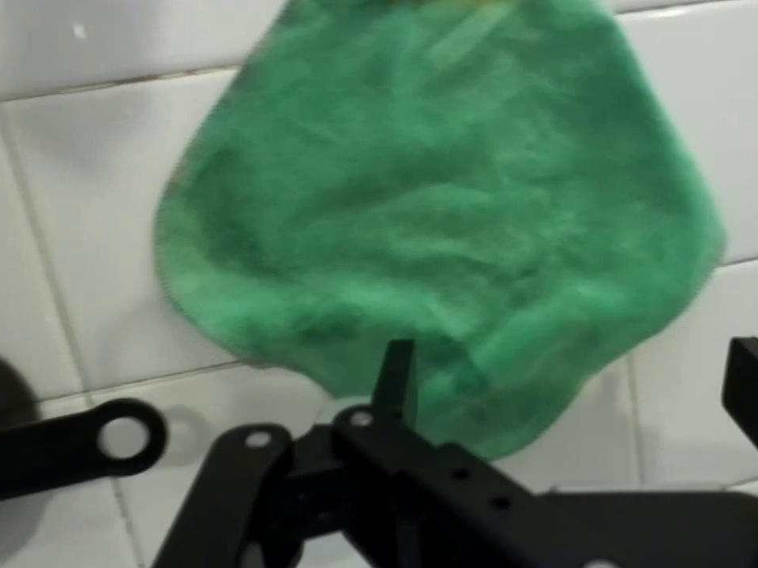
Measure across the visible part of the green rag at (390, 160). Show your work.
Physical size ~ 19.6 cm
Edge pixels: (246, 60), (646, 339)
Size in pixels = sqrt((646 - 246)**2 + (339 - 60)**2) = 488 px
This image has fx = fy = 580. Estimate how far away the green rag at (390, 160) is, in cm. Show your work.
Distance = focal length * physical size / size in pixels = 580 * 19.6 / 488 = 23.3 cm
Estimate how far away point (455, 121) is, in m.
0.234
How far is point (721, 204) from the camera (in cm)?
25.7
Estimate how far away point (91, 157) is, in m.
0.218
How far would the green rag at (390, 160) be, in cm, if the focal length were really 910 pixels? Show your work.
Distance = focal length * physical size / size in pixels = 910 * 19.6 / 488 = 36.5 cm
